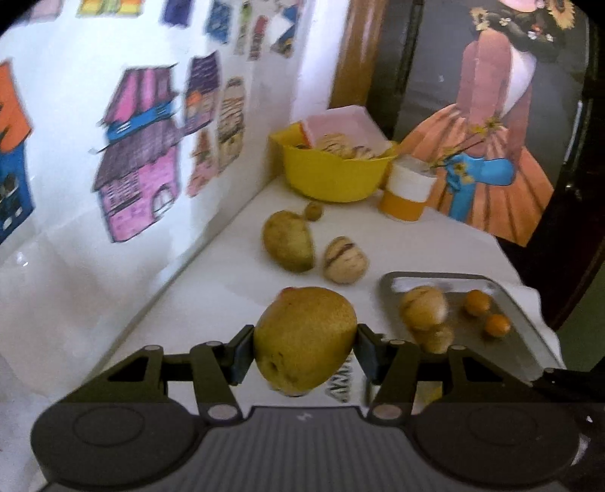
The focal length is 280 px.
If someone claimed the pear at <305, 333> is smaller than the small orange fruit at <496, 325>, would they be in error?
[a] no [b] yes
[b] yes

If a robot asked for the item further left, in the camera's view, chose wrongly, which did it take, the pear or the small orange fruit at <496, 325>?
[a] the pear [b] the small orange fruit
[b] the small orange fruit

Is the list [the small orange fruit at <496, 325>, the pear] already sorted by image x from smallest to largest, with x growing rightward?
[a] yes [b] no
[b] no

